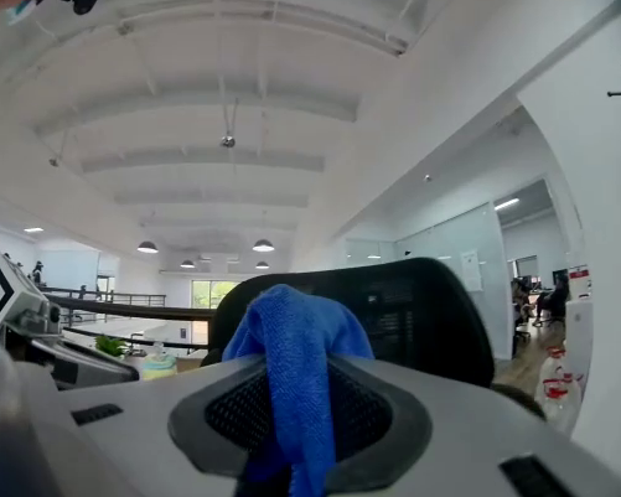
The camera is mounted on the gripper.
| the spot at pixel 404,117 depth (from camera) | 1.55 metres |
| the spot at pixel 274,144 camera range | 3.14 metres |
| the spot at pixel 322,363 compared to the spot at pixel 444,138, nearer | The spot at pixel 322,363 |
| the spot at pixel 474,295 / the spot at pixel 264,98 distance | 4.35 metres |
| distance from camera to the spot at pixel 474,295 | 2.52 metres |
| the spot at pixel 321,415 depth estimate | 0.07 metres |
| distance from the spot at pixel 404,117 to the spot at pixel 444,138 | 0.61 metres |
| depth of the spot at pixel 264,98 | 2.14 metres |
